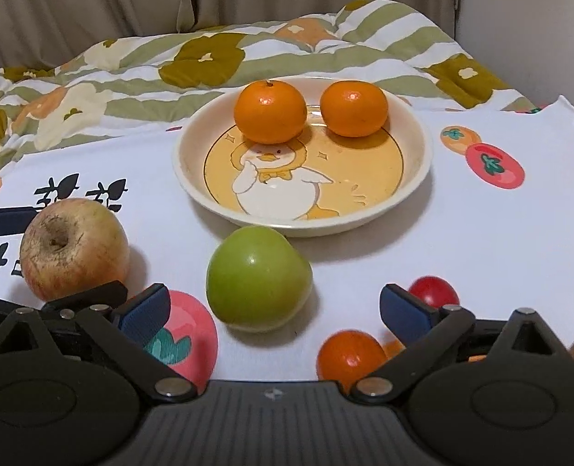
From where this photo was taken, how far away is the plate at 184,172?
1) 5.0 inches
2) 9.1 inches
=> 2)
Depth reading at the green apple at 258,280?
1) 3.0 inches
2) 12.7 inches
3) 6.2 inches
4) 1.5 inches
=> 3)
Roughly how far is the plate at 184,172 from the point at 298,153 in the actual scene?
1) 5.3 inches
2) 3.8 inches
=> 2)
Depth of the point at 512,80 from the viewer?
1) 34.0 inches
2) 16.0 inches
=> 1)
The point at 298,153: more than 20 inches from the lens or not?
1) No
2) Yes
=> 1)
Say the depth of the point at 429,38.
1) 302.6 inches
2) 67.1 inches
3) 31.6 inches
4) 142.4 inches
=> 3)
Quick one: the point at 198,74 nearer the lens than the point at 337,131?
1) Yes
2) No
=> 2)
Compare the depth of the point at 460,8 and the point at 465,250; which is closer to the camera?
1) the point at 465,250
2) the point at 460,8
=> 1)
